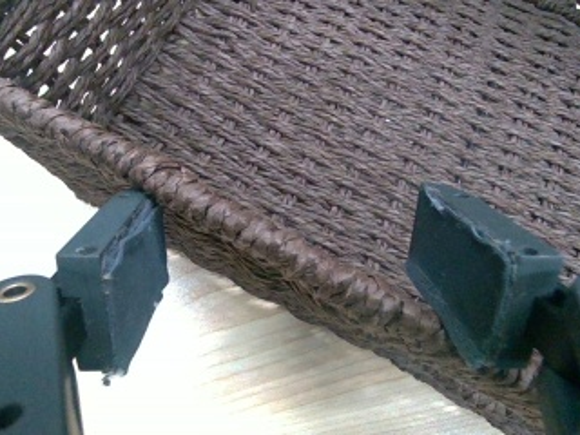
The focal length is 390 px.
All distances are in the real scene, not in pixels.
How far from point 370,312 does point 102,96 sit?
179mm

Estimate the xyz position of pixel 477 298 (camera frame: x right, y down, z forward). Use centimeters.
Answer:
(3.7, 1.6, 8.1)

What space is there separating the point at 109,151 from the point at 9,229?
147 millimetres

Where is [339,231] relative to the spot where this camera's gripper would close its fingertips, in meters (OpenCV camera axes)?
(0.023, 0.005, 0.094)

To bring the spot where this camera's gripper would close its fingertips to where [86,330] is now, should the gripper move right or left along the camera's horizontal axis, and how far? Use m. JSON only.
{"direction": "left", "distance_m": 0.041}

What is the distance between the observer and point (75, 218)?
19.9 centimetres

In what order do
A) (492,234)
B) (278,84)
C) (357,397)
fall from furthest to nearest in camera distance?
(278,84) → (357,397) → (492,234)

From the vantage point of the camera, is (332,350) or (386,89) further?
(386,89)

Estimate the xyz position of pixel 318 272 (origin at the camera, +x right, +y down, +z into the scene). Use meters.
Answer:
(0.006, 0.012, 0.087)

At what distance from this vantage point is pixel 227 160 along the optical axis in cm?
21.3

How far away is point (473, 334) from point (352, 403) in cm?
12.2

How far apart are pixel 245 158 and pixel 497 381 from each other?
0.521 ft

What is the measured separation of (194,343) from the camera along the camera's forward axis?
18.7 centimetres

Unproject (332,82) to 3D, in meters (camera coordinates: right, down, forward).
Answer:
(0.025, -0.080, 0.235)

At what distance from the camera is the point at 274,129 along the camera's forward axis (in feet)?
0.726

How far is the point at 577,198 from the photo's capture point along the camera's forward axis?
225mm

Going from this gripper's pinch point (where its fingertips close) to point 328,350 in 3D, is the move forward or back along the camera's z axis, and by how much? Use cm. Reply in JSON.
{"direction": "forward", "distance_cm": 8.0}

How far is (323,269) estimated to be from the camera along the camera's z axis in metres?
0.087

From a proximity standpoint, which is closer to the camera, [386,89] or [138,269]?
[138,269]

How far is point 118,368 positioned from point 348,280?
5.1 centimetres

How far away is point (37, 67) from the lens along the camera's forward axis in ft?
0.515

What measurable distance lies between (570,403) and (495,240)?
0.029 metres

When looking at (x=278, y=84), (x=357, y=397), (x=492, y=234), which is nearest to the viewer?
(x=492, y=234)

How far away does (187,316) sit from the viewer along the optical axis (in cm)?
19.0

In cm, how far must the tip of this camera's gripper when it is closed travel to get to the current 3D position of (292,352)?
10.0

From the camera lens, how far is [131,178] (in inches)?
3.61

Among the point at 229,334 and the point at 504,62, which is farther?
the point at 504,62
